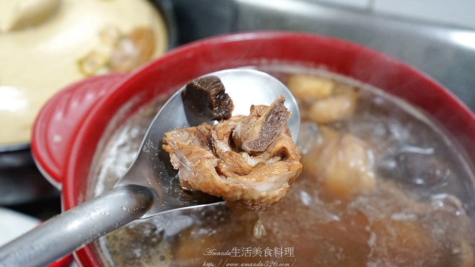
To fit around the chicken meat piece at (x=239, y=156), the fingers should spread 4.2cm.
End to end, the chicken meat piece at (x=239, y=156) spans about 6.0cm.
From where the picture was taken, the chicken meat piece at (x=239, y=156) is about 27.5cm away.
